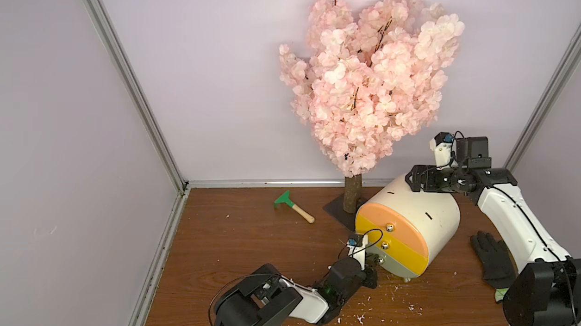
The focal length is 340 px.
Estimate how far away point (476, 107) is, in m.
1.024
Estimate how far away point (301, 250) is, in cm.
105.2
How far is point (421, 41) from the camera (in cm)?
62.1
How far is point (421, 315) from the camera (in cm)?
91.2
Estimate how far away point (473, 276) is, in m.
0.995
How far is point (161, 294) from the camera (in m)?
0.983
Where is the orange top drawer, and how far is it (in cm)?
(395, 223), 83.9 cm
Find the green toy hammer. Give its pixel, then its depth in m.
(286, 197), 1.153 m
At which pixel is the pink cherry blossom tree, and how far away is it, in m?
(371, 64), 0.668 m
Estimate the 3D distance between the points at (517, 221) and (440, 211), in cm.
27.5
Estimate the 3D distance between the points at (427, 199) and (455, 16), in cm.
41.9
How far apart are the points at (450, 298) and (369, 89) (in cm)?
62.5
